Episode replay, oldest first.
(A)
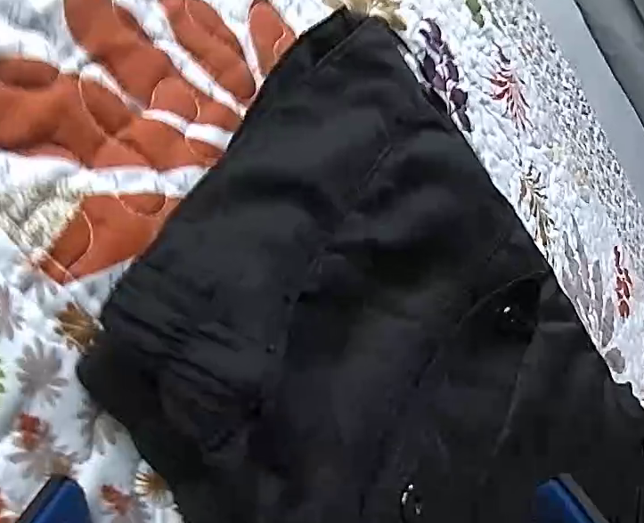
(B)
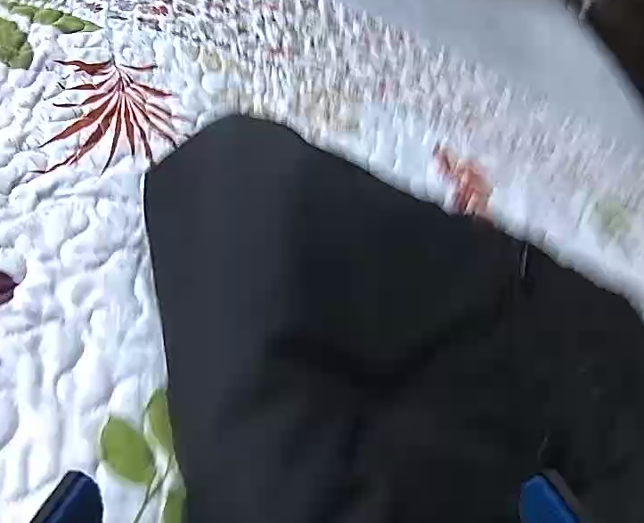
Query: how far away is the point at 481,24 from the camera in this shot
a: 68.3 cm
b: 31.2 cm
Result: a
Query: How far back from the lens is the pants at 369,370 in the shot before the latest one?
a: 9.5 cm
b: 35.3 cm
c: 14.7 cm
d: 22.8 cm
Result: c
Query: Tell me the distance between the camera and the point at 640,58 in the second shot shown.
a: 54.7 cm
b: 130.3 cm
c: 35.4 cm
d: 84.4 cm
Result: b
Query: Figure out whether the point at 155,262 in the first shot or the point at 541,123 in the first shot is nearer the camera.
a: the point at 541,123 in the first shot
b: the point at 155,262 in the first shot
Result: b
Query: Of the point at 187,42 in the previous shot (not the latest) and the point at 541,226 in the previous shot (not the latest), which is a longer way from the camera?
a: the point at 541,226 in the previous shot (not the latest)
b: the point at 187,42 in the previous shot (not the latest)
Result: a
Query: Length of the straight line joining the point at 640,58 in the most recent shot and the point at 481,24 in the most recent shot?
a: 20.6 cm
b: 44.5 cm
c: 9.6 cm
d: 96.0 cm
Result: d
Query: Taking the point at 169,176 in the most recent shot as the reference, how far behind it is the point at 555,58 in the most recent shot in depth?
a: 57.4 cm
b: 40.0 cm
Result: a
